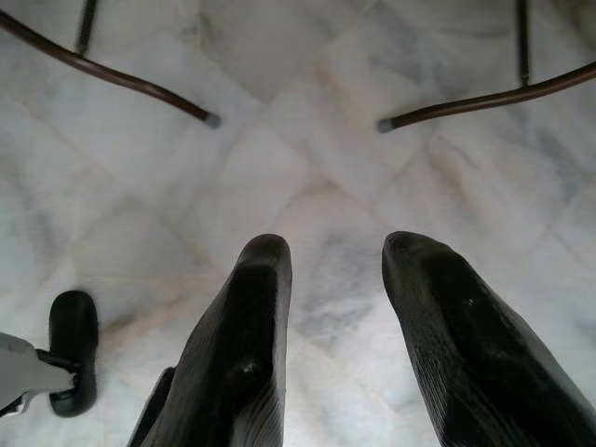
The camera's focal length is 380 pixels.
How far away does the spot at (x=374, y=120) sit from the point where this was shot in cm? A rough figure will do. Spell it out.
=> Seventy-five centimetres.
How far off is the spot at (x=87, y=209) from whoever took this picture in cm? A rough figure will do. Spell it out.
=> Sixty-seven centimetres.
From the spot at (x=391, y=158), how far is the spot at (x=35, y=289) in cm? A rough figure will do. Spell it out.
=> Sixty-eight centimetres.
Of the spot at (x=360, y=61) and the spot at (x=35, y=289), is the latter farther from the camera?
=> Nope.
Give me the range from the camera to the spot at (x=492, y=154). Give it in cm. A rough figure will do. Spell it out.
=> Seventy-seven centimetres.
